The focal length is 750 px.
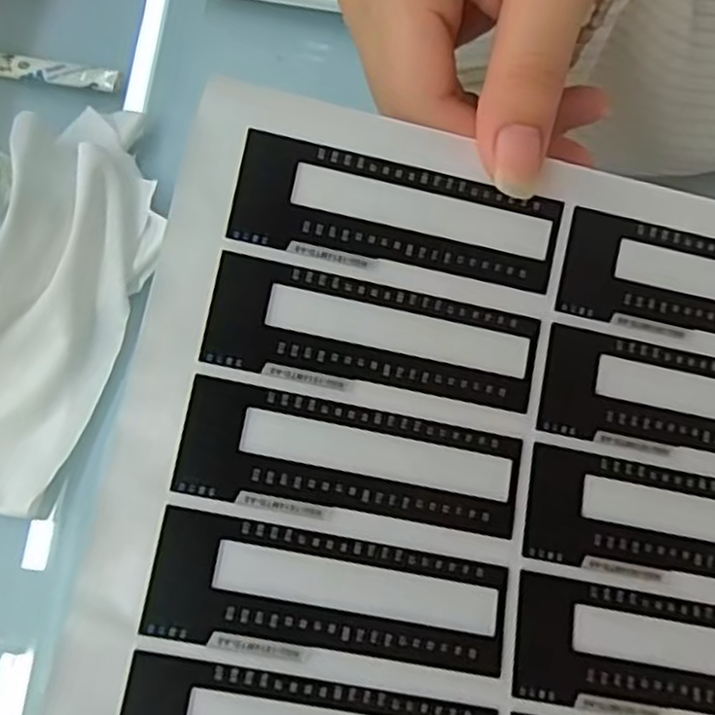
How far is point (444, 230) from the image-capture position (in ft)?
0.656

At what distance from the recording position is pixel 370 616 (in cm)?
18.8

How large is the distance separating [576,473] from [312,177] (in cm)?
10.5

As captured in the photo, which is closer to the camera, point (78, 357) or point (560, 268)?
point (560, 268)

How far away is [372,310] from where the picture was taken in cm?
19.7

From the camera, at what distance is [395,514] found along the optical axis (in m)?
0.194

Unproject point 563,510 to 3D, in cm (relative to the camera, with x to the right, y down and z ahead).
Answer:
(5.3, 3.9, 20.4)

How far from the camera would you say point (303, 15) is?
33.9cm

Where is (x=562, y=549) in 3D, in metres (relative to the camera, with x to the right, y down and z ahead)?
(0.053, 0.049, 0.203)

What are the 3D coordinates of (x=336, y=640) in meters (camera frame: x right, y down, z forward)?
(-0.005, 0.067, 0.185)

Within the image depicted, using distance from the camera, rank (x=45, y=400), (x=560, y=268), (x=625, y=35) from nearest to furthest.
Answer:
(x=560, y=268), (x=625, y=35), (x=45, y=400)

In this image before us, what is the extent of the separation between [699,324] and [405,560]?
105mm

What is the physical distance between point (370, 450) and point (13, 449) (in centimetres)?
16.0

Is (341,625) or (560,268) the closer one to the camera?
(341,625)

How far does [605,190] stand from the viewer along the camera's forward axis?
208mm

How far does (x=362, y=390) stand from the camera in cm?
19.6

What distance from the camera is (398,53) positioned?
194mm

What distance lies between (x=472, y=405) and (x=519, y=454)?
18mm

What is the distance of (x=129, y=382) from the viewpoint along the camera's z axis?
0.184 m

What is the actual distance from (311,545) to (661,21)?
20.5cm

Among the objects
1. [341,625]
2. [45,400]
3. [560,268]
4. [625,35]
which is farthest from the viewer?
[45,400]

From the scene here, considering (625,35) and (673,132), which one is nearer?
(625,35)

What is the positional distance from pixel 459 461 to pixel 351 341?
1.64 inches
